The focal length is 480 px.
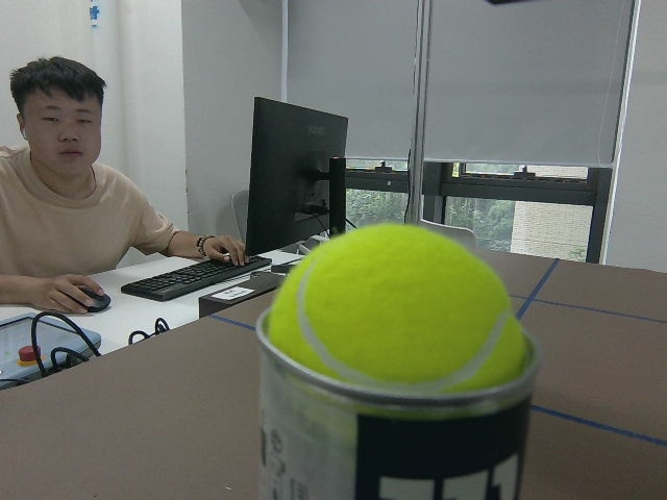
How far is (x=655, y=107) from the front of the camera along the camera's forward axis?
1.958 meters

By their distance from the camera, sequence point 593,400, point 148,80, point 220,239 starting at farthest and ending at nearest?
1. point 148,80
2. point 220,239
3. point 593,400

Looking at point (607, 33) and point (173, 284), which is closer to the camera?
point (173, 284)

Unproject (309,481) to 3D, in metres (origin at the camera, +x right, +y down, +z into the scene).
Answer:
(-0.006, 0.053, 0.112)

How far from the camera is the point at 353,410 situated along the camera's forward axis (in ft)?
0.370

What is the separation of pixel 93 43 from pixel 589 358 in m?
2.425

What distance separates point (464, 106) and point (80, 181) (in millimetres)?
1711

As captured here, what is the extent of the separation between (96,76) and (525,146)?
1782 millimetres

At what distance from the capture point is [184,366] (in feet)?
1.872

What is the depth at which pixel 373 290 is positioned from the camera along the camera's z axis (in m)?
0.128

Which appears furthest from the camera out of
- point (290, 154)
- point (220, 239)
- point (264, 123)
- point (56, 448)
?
point (220, 239)

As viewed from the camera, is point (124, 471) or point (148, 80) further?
point (148, 80)

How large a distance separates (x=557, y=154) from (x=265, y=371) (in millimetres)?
2292

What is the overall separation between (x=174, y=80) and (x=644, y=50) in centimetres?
198.6

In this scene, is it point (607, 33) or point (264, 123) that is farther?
point (607, 33)

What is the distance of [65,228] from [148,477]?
102.7 centimetres

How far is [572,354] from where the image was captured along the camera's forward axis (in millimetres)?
635

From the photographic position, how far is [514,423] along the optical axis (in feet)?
0.423

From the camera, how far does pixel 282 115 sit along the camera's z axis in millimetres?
1026

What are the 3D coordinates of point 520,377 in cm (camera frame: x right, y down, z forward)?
(5.0, 3.4, 12.9)

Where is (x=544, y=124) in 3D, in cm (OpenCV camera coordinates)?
(93.3, -56.5, 213.9)

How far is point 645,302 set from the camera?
86.7 cm

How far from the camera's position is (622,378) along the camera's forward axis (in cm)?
57.2
